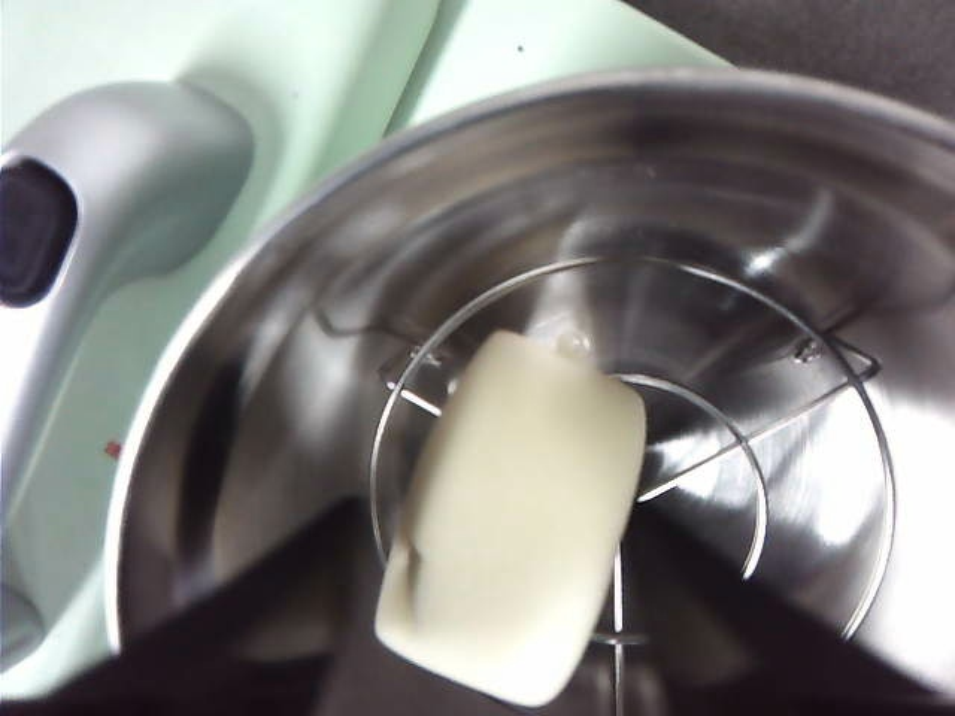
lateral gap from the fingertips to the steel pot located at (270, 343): left by 1.4 in
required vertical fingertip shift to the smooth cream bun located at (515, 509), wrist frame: up by 0.5 in
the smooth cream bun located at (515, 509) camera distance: 4.1 in
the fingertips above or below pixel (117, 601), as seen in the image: above
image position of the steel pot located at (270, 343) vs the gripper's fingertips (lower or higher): higher
